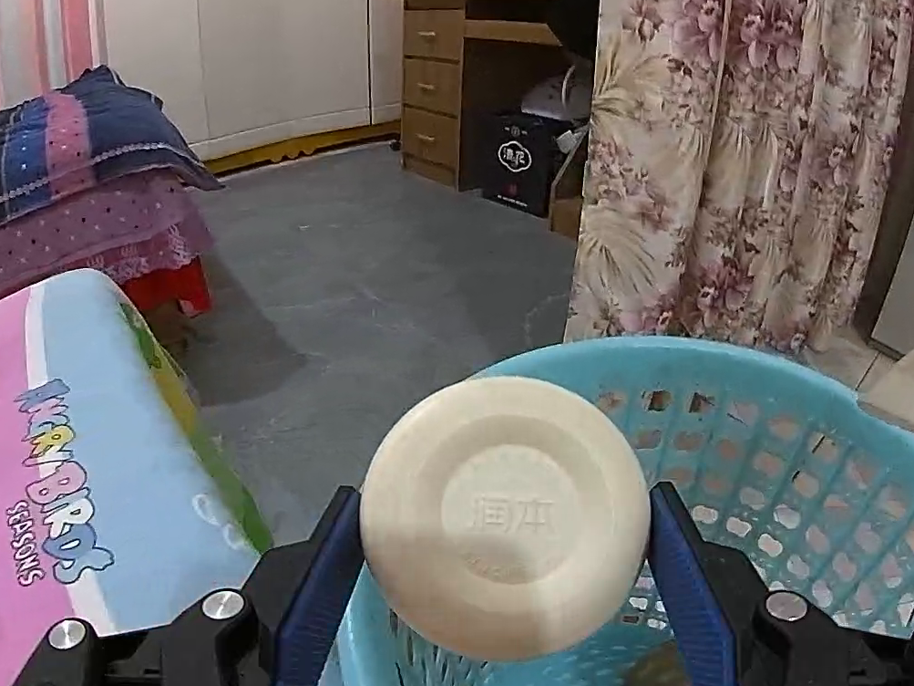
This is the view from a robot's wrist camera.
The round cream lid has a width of 5.7 cm.
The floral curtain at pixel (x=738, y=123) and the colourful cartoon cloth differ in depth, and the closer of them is the colourful cartoon cloth.
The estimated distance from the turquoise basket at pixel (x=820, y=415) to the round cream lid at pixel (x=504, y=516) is 20.5 cm.
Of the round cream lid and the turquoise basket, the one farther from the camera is the turquoise basket.
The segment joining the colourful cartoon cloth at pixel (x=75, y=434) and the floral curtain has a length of 74.2 cm.
